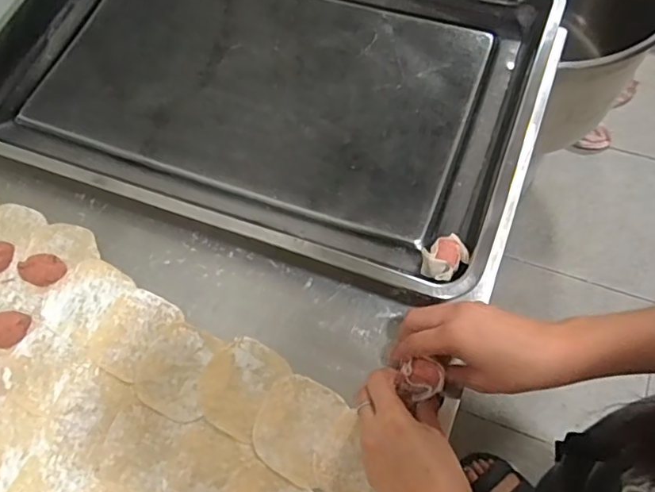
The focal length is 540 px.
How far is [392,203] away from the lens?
1.738 feet

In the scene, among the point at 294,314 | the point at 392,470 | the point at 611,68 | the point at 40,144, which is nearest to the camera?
the point at 392,470

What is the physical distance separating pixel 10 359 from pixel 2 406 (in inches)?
1.65

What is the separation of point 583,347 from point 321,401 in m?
0.211

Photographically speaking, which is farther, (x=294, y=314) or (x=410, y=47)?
(x=410, y=47)

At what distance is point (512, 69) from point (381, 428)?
406 mm

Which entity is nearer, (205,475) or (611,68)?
(205,475)

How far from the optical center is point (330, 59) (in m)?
0.615

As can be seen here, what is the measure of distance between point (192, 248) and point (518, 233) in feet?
3.249

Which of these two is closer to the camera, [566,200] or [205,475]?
[205,475]

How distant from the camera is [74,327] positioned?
503mm

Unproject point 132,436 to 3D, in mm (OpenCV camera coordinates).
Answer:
(-166, 161, 460)

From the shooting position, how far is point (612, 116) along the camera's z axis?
144.1 cm

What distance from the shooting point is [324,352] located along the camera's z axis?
1.572 feet

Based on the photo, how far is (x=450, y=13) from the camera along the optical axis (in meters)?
0.620

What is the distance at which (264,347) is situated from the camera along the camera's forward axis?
19.01 inches

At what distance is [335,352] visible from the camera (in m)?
0.478

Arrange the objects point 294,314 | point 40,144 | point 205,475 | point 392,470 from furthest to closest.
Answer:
point 40,144 > point 294,314 > point 205,475 > point 392,470

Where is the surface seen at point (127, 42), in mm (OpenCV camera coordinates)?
(-239, -243, 647)

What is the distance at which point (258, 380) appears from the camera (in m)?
0.471

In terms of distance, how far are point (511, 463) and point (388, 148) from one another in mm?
860

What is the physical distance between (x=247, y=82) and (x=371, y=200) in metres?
0.208

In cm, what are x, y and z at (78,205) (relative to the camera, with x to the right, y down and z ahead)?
(-25.8, -4.2, 56.4)
